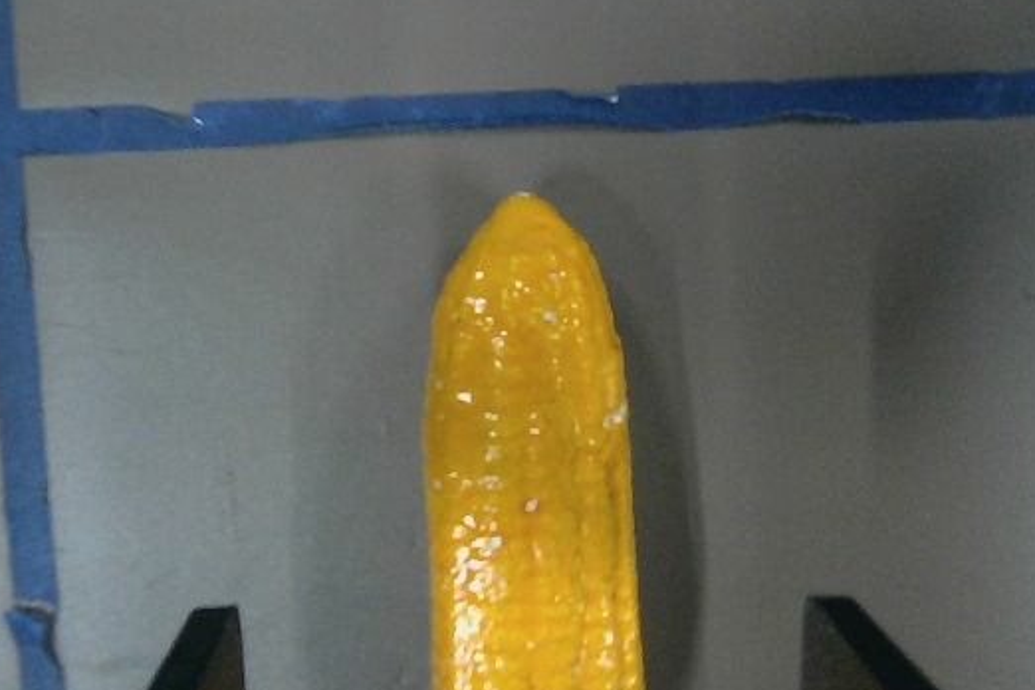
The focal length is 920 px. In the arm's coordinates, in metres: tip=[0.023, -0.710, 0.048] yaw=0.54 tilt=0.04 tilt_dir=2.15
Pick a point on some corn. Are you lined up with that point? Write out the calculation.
Corn: at (530, 494)
Spot straight below the gripper: (514, 608)
Error right in the image ≈ 0.003 m
Error up in the image ≈ 0.020 m
Image right, in the arm's axes = (cos(yaw), sin(yaw)) = (cos(0.54), sin(0.54)) = (0.858, 0.514)
Image up, in the arm's axes = (-sin(yaw), cos(yaw)) = (-0.514, 0.858)
Move = error right · image right + error up · image up = 0.003 · (0.858, 0.514) + 0.020 · (-0.514, 0.858) = (-0.008, 0.019) m
New position = tip + move = (0.023, -0.710) + (-0.008, 0.019) = (0.015, -0.691) m
Length of the move = √((-0.008)² + 0.019²) = 0.021 m
Lined up (within 0.02 m)? 0.021 ≥ 0.02, so no
